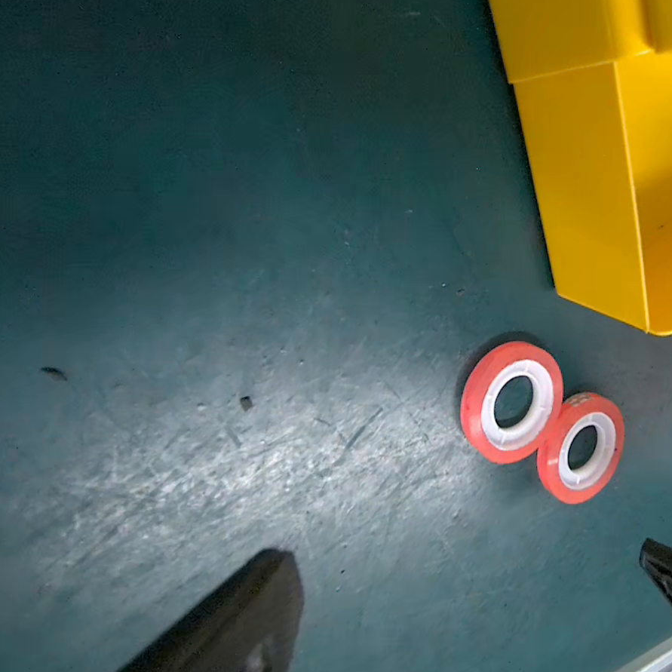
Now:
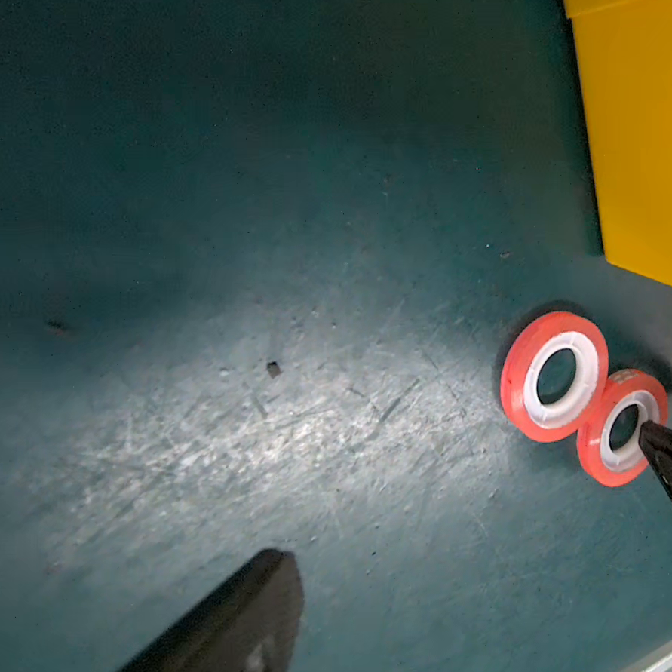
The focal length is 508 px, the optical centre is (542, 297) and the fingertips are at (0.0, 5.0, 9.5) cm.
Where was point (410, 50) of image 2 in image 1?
[366, 119]
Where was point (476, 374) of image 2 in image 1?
[436, 402]
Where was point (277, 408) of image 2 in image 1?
[249, 438]
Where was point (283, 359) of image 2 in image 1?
[254, 394]
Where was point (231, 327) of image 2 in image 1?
[207, 367]
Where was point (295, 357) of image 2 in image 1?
[265, 392]
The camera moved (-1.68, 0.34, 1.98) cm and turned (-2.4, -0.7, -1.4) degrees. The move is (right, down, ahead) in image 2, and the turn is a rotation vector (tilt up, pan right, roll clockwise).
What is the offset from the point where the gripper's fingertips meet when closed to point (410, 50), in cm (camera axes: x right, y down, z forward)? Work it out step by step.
Match in image 1: (366, 119)
Lens distortion: small
Without the rotation = (366, 119) rotated by (2.4, 0.7, 1.4) degrees = (375, 91)
Disparity in y = 91 - 50 = 41 px
Pixels from centre = 91 - 297 = -206 px
Depth = (focal length * move down - pixels from centre * move ahead) / disparity = (508 * 0.34 - (-206) * 1.98) / 41 = (172.72 - (-407.88)) / 41 = 580.6 / 41 = 14.2 cm
Right of the camera: about -3.7 cm
Down from the camera: about -6.5 cm
Offset = (right, down, depth) - fingertips = (-3.7, -6.5, 14.2) - (0.0, 5.0, 9.5) = (-3.7, -11.5, 4.7) cm
Would closing now pinch that exact spot? no
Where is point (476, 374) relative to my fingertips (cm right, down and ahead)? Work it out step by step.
Match in image 1: (436, 402)
Lens distortion: small
Without the rotation = (436, 402) rotated by (2.4, 0.7, 1.4) degrees = (441, 377)
Disparity in x = 441 - 476 = -35 px
Pixels from centre = 441 - 542 = -101 px
Depth = (focal length * move right - pixels from centre * move ahead) / disparity = (508 * (-1.68) - (-101) * 1.98) / (-35) = (-853.44 - (-199.98)) / (-35) = -653.46 / (-35) = 18.7 cm
Right of the camera = (x - centre x) * depth / focal length = (476 - 542) * 18.7 / 508 = -2.4 cm
Down from the camera = (y - centre y) * depth / focal length = (374 - 297) * 18.7 / 508 = 2.8 cm
Offset = (right, down, depth) - fingertips = (-2.4, 2.8, 18.7) - (0.0, 5.0, 9.5) = (-2.4, -2.2, 9.2) cm
Would closing now pinch that exact spot? no
